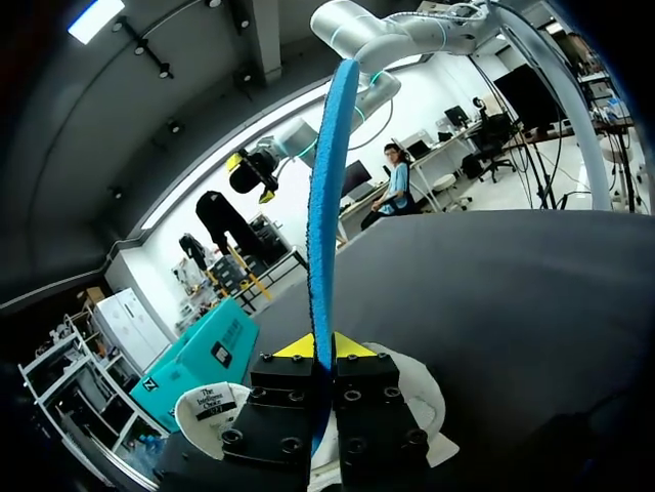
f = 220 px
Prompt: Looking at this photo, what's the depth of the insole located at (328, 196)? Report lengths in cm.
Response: 7.1cm

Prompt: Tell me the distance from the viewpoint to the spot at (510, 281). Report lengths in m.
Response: 0.199m

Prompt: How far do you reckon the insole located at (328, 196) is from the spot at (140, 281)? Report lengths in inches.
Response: 155.1in

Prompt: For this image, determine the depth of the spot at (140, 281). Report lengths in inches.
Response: 100.3in

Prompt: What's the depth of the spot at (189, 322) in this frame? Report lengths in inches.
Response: 111.8in

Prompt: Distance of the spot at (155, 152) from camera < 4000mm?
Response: Yes

